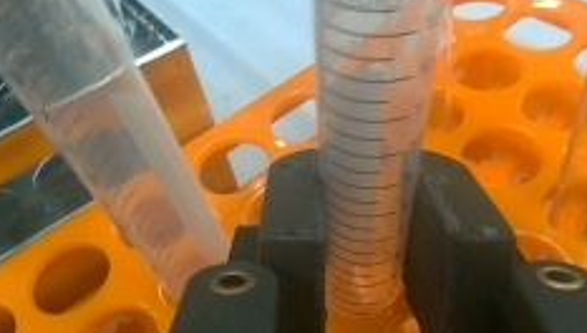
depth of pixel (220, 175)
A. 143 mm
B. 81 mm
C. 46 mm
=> A
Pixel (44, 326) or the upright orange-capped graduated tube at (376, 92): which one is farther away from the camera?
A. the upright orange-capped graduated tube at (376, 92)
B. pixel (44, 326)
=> B
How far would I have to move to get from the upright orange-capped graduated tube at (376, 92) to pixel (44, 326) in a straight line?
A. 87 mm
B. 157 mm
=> A
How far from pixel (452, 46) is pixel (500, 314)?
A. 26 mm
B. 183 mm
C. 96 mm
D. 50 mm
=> C
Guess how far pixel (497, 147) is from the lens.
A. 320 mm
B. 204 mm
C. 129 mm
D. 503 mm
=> C
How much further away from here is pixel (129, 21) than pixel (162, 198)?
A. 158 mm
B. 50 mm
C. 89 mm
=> B
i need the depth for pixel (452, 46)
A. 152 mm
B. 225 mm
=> A
